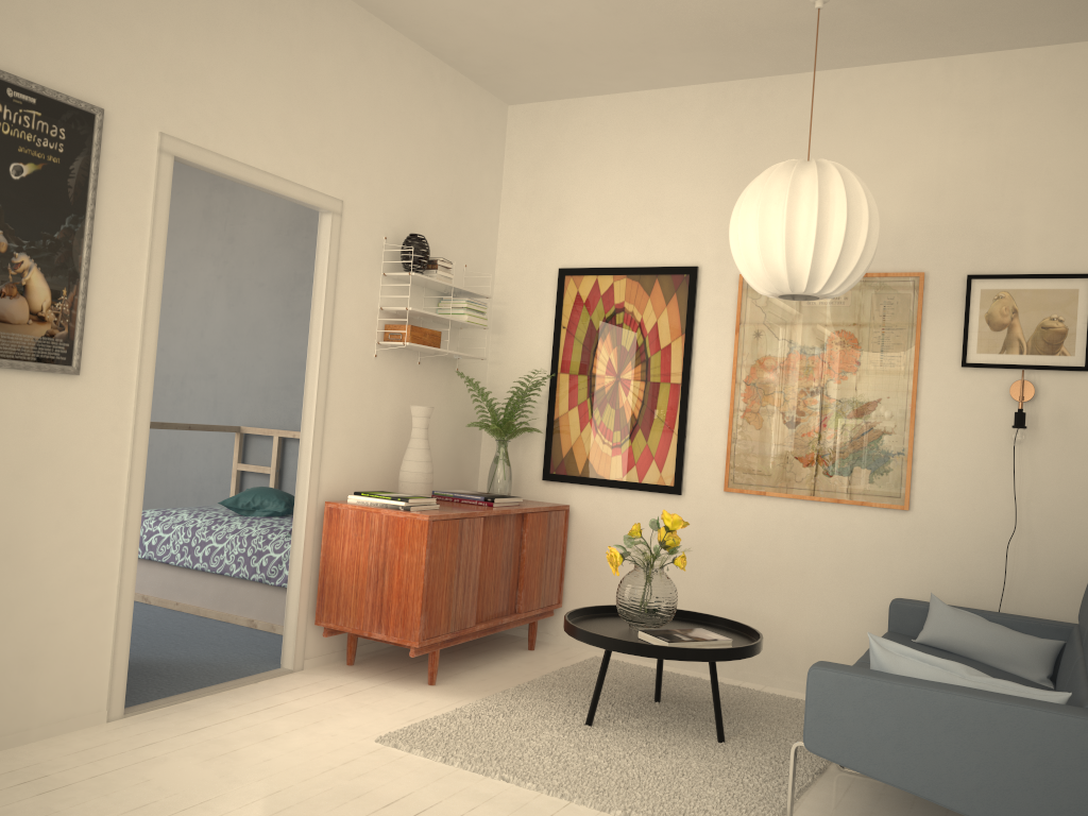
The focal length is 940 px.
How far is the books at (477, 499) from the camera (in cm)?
460.9
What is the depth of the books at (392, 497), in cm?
407.4
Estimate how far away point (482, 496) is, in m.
4.598
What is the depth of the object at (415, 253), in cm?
440.2
